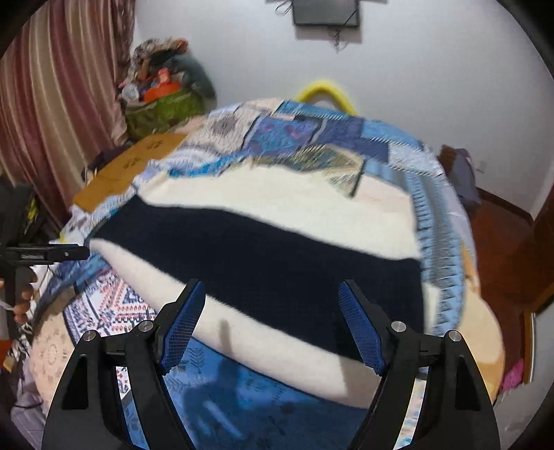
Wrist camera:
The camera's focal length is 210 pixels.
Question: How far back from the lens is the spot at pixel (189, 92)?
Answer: roughly 133.0 centimetres

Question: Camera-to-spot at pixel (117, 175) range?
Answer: roughly 61.4 centimetres

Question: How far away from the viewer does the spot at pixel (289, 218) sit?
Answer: roughly 24.1 centimetres

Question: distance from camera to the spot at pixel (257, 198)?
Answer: roughly 27.0 centimetres

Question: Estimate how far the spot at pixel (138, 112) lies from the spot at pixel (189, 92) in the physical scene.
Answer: roughly 43.2 centimetres

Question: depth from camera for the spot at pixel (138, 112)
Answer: roughly 123.8 centimetres

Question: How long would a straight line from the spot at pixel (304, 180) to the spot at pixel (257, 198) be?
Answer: roughly 6.7 centimetres

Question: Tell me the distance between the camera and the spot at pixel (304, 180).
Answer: roughly 27.7 centimetres

